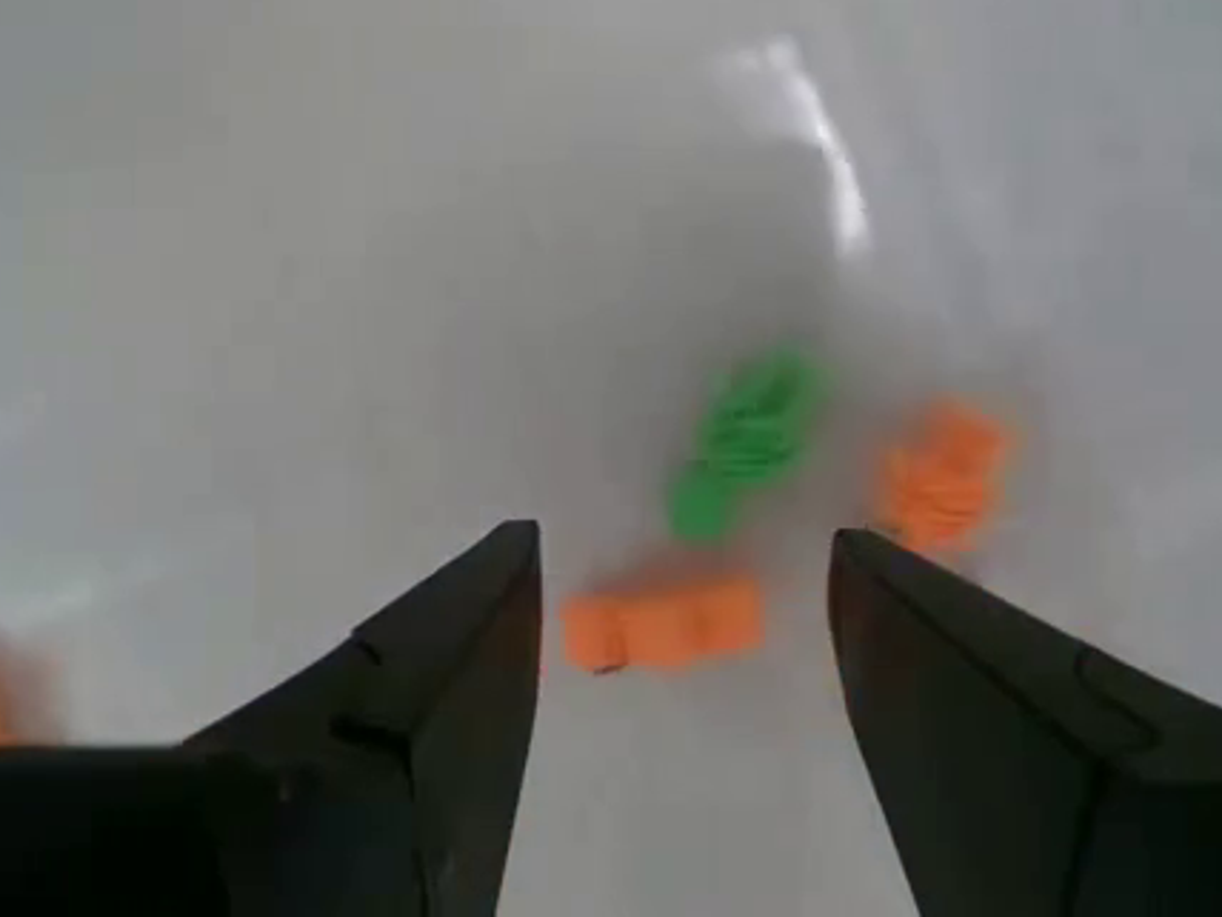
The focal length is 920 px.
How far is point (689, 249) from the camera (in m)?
0.16
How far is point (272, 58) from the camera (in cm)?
16.3
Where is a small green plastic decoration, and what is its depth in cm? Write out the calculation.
Position in the image: (760, 415)
Edges: (701, 540), (796, 351)
Apparent size = √((796 - 701)² + (540 - 351)²) = 212 px
Physical size ≈ 3.7 cm
Distance from the camera = focal length · physical size / apparent size = 920 · 3.7 / 212 = 16.1 cm
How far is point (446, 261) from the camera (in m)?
0.17
